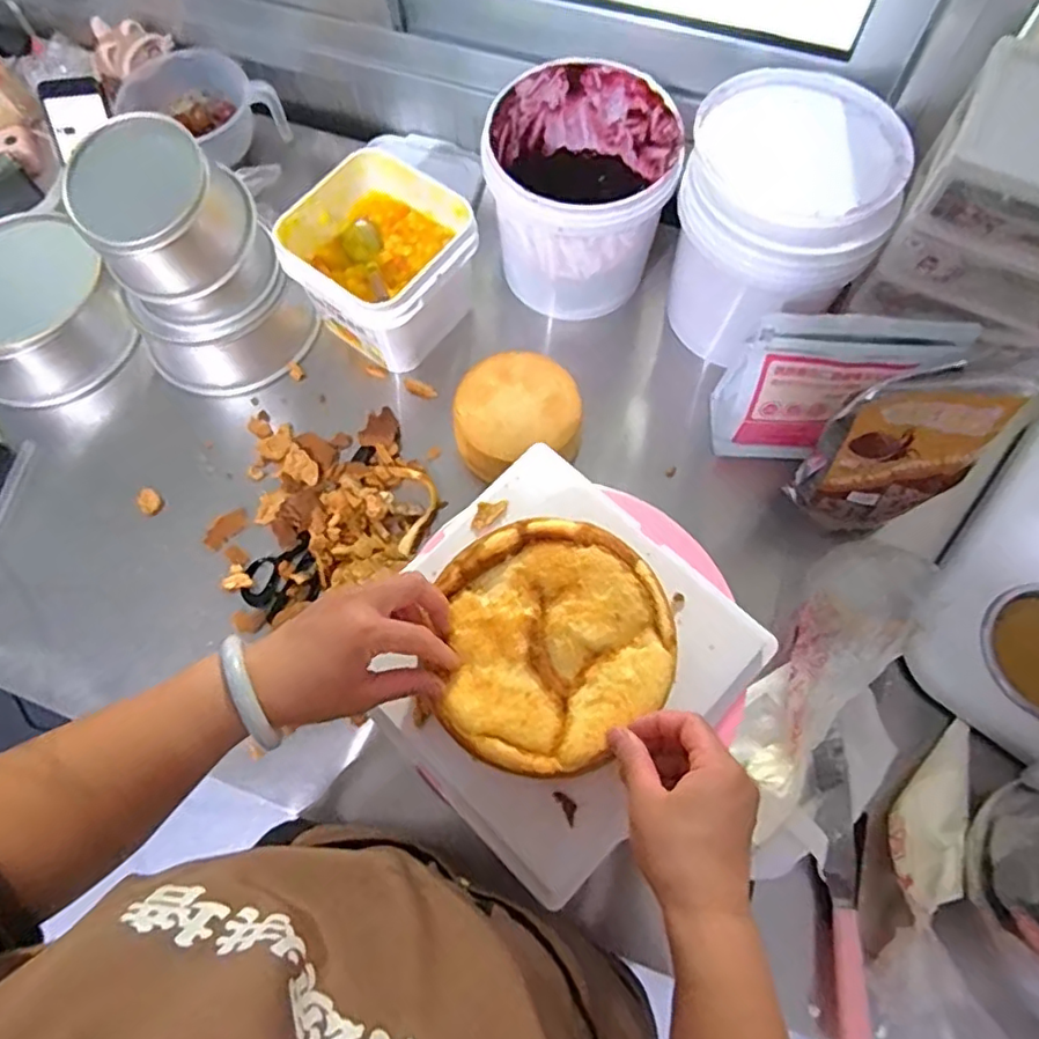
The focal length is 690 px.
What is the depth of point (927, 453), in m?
0.59
